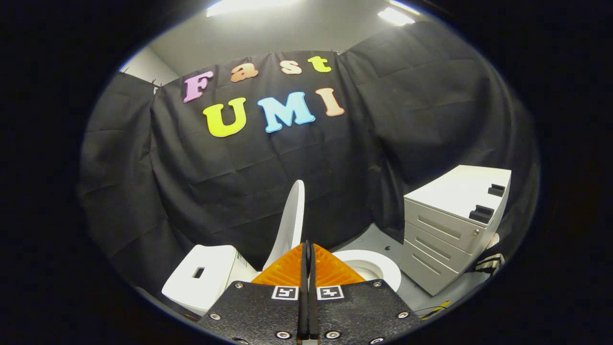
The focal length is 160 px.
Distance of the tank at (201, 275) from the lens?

25.1 centimeters

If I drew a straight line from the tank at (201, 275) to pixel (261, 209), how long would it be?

70.6 centimeters

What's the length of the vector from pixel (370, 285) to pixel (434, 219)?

48.8 centimeters

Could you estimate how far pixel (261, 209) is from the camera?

95.3 centimeters

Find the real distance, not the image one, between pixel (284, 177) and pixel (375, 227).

95.9 centimeters

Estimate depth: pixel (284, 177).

99.0 centimeters

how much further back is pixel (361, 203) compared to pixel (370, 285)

116.2 centimeters

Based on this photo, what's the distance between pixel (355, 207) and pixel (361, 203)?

7.0 centimeters

